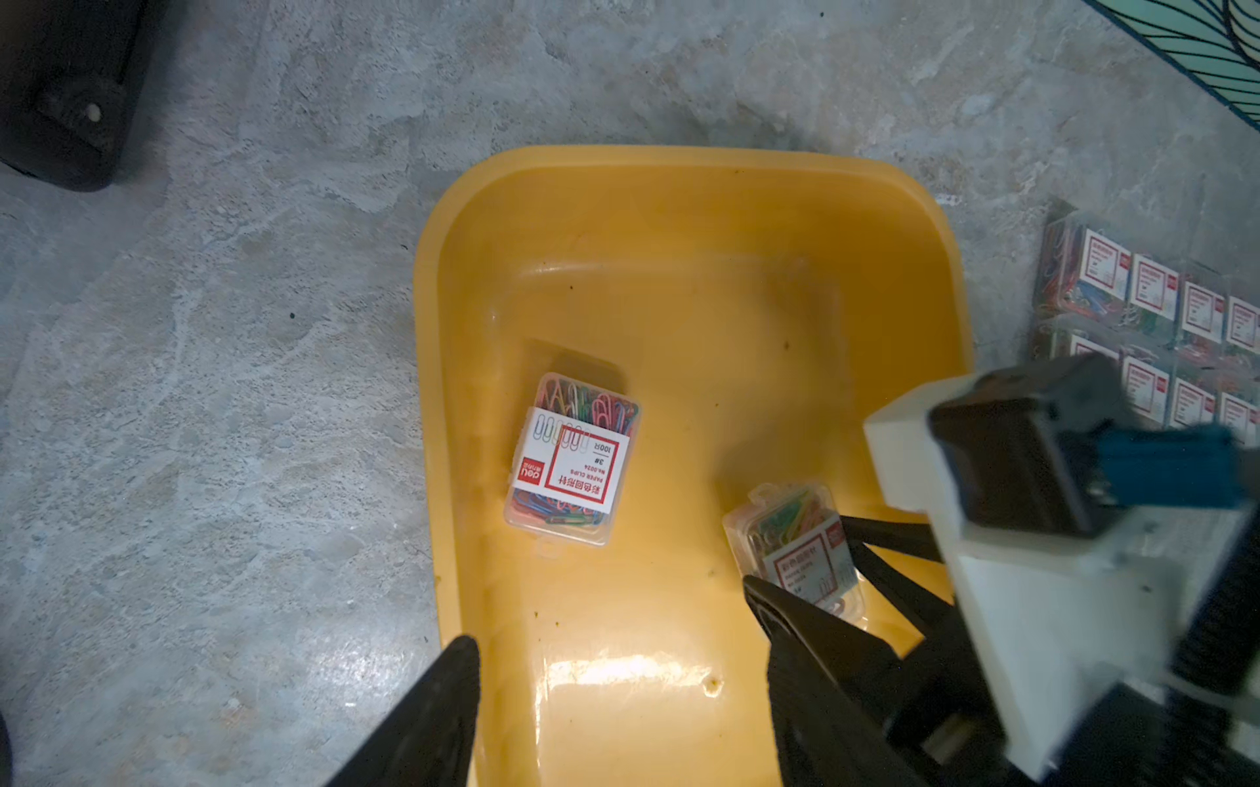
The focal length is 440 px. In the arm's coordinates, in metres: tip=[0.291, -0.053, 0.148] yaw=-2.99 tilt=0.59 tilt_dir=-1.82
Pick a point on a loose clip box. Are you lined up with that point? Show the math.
Loose clip box: pixel (573, 470)
Where the gripper would land: (560, 535)
Offset right in the picture ≈ 0.005 m
Offset up in the picture ≈ 0.029 m
Picture right, in the arm's axes = (cos(yaw), sin(yaw)) = (cos(-2.99), sin(-2.99)) = (-0.989, -0.151)
Picture up, in the arm's axes = (-sin(yaw), cos(yaw)) = (0.151, -0.989)
Move = offset right · picture right + offset up · picture up = 0.005 · (-0.989, -0.151) + 0.029 · (0.151, -0.989) = (-0.001, -0.029) m
Target = tip + move = (0.291, -0.053) + (-0.001, -0.029) = (0.290, -0.082) m
Length of the move = √((-0.001)² + (-0.029)²) = 0.029 m
Lined up (within 0.02 m)? 0.029 ≥ 0.02, so no
